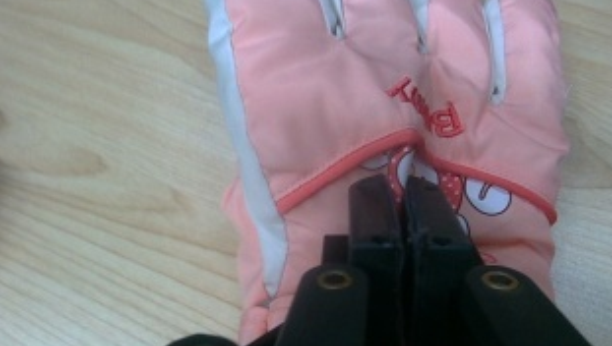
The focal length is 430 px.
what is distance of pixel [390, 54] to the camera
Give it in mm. About 112 millimeters.
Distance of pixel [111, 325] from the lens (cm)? Roughly 13.6 centimeters from the viewpoint.
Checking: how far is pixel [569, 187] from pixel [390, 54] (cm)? My estimate is 7.2 centimeters.
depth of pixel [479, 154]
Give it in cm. 10.2 centimeters from the camera.
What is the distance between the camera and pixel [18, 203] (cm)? Pixel [18, 203] sits about 16.0 centimeters away.
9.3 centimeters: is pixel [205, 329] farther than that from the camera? yes
